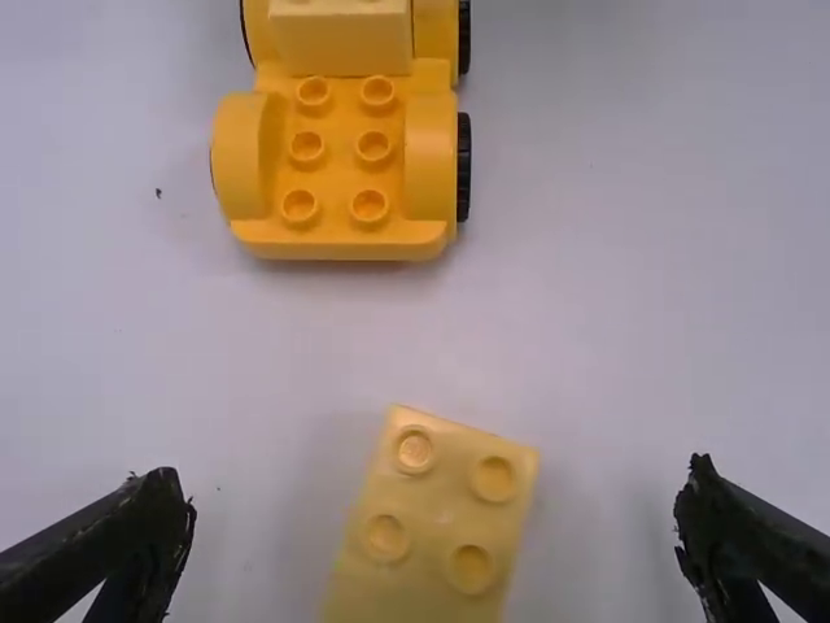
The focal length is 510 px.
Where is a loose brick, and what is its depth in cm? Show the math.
Pixel: (441, 526)
Edges: (351, 511), (515, 557)
Apparent size = √((515 - 351)² + (557 - 511)²) = 170 px
Real size ≈ 3.2 cm
Distance = focal length × real size / apparent size = 510 × 3.2 / 170 = 9.6 cm
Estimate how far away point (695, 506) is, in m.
0.090
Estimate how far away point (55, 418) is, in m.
0.125
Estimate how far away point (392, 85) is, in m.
0.124
